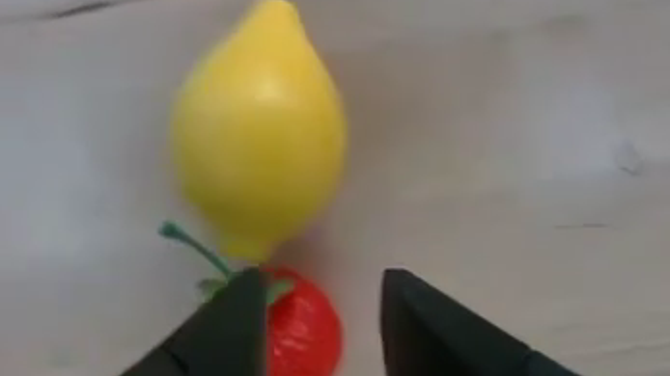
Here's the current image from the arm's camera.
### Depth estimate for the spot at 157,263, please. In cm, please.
18.3 cm

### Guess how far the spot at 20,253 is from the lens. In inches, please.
7.1 in

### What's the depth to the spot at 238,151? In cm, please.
13.9 cm

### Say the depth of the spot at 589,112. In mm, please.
181 mm

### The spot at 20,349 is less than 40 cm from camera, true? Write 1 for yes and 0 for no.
1

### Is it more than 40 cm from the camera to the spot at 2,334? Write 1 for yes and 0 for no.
0

